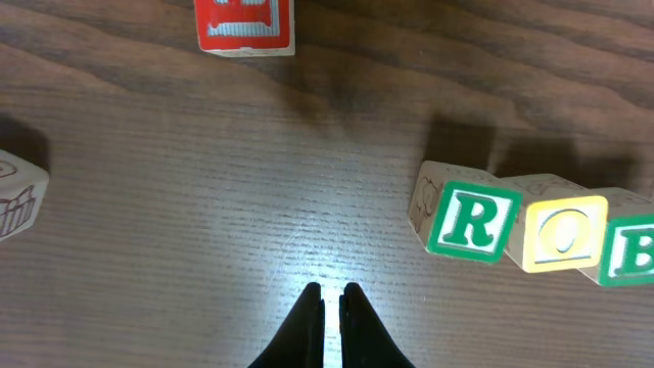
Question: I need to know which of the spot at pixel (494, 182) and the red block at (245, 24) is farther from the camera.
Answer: the spot at pixel (494, 182)

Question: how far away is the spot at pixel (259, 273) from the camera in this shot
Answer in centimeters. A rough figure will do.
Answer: Close to 16 cm.

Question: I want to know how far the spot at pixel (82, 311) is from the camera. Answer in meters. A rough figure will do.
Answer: Roughly 0.17 m from the viewpoint.

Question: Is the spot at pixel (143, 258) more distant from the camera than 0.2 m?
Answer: nope

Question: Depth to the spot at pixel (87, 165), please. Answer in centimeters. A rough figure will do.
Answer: 14 cm or so.

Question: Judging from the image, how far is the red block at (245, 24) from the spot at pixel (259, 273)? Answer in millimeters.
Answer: Just about 111 mm.

